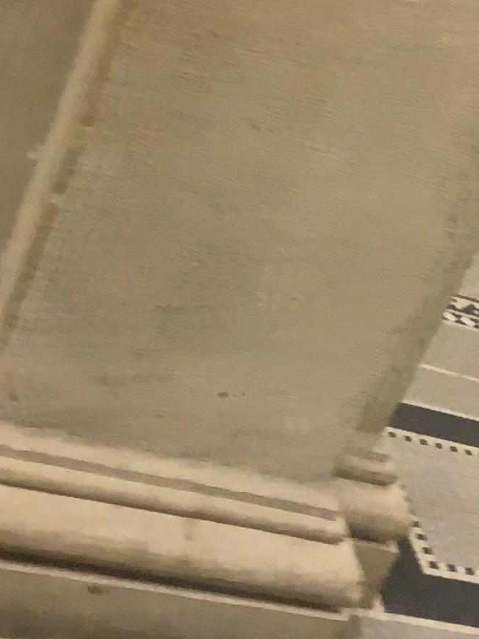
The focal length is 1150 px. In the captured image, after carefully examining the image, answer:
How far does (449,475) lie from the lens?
256 cm

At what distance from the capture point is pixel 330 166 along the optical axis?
4.95 feet

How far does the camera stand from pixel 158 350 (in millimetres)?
1617

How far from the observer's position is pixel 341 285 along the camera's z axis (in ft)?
5.28

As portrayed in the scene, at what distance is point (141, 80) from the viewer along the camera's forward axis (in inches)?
55.4

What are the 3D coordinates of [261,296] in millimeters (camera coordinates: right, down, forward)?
(29, -32, 1595)

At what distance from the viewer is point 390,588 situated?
6.94ft

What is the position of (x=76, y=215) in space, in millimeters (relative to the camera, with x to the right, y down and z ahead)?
(-208, -134, 1497)

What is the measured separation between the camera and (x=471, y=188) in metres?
1.60

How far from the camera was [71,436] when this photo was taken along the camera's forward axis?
1.67 metres

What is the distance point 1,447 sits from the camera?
1626mm

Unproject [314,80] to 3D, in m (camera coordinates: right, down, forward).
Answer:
(0.09, -0.30, 1.44)
